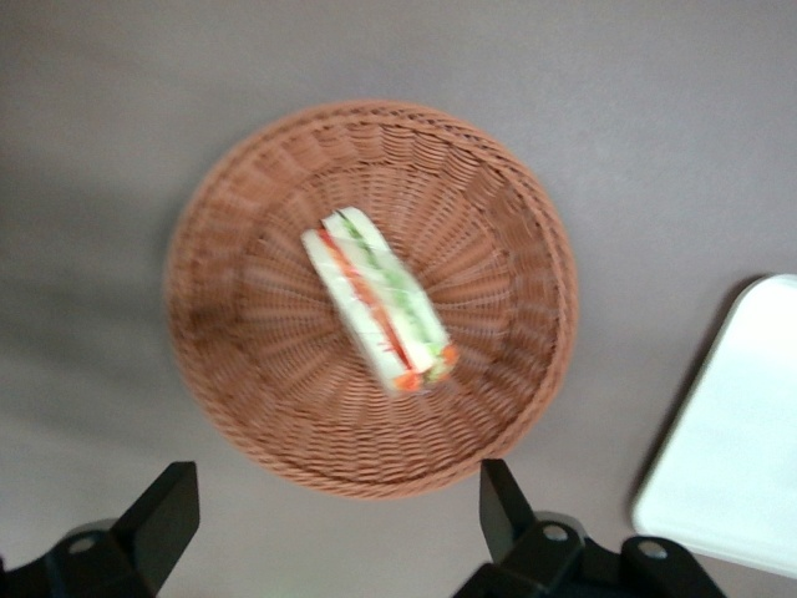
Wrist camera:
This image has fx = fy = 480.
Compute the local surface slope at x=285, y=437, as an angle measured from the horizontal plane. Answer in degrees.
60
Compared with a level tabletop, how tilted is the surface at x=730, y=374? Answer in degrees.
2
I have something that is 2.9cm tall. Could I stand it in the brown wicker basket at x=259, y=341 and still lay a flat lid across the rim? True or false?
True
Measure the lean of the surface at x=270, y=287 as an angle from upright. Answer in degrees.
90
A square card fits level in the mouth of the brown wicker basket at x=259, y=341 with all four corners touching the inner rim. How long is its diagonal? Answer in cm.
27.3
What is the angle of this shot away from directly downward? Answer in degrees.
15
